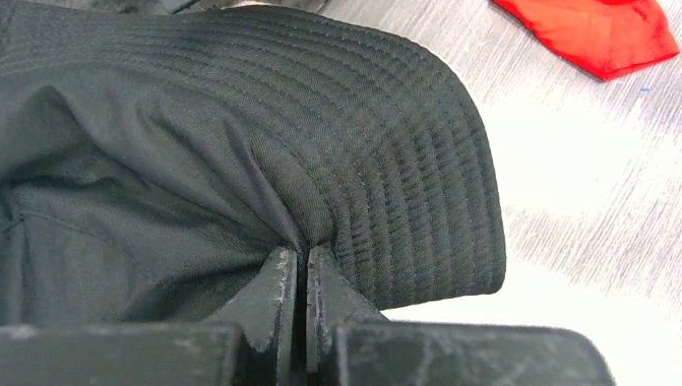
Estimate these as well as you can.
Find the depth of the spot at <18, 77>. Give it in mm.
164 mm.

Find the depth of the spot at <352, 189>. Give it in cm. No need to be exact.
13 cm.

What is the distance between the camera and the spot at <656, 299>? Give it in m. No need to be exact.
0.41 m.

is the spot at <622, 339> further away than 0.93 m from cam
No.

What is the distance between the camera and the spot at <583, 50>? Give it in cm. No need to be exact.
48 cm.

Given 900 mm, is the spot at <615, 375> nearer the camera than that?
Yes.

